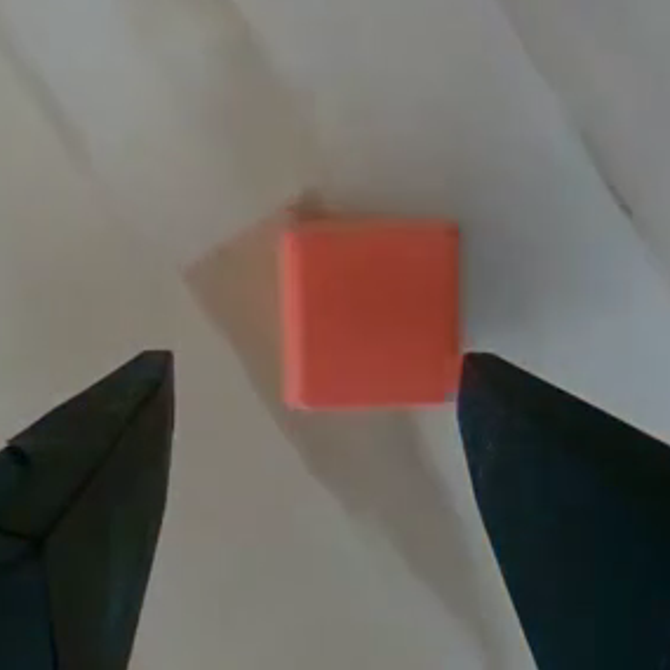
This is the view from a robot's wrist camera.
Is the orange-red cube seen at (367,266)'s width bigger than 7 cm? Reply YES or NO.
NO.
